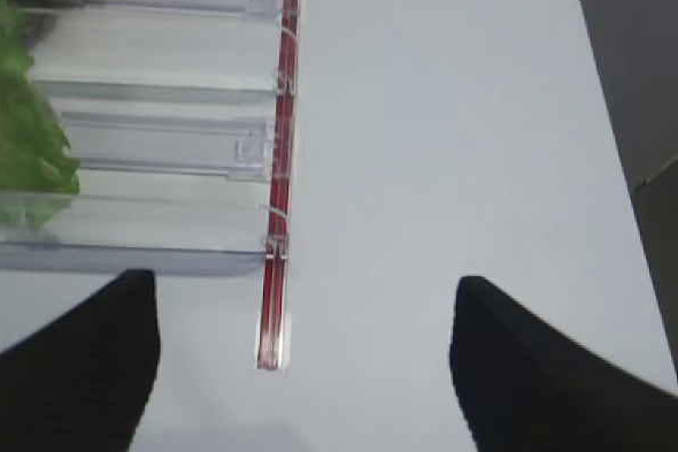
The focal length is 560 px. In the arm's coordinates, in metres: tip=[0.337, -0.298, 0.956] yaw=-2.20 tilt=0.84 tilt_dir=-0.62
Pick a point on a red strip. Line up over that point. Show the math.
Red strip: at (279, 274)
Going straight down, the gripper lands at: (309, 390)
Offset right in the picture ≈ -0.015 m
Offset up in the picture ≈ 0.057 m
Picture right, in the arm's axes = (cos(yaw), sin(yaw)) = (cos(-2.20), sin(-2.20)) = (-0.589, -0.808)
Picture up, in the arm's axes = (-sin(yaw), cos(yaw)) = (0.808, -0.589)
Move = offset right × picture right + offset up × picture up = -0.015 × (-0.589, -0.808) + 0.057 × (0.808, -0.589) = (0.055, -0.021) m
Goal = tip + move = (0.337, -0.298) + (0.055, -0.021) = (0.392, -0.319) m
Distance to move = √(0.055² + (-0.021)²) = 0.059 m
Lined up before the move (within 0.02 m)? 0.059 ≥ 0.02, so no
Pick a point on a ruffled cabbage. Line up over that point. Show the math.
Ruffled cabbage: at (12, 123)
Going straight down, the gripper lands at: (309, 390)
Offset right in the picture ≈ -0.128 m
Offset up in the picture ≈ 0.099 m
Picture right, in the arm's axes = (cos(yaw), sin(yaw)) = (cos(-2.20), sin(-2.20)) = (-0.589, -0.808)
Picture up, in the arm's axes = (-sin(yaw), cos(yaw)) = (0.808, -0.589)
Move = offset right × picture right + offset up × picture up = -0.128 × (-0.589, -0.808) + 0.099 × (0.808, -0.589) = (0.155, 0.045) m
Goal = tip + move = (0.337, -0.298) + (0.155, 0.045) = (0.492, -0.253) m
Distance to move = √(0.155² + 0.045²) = 0.161 m
Lined up before the move (within 0.02 m)? 0.161 ≥ 0.02, so no
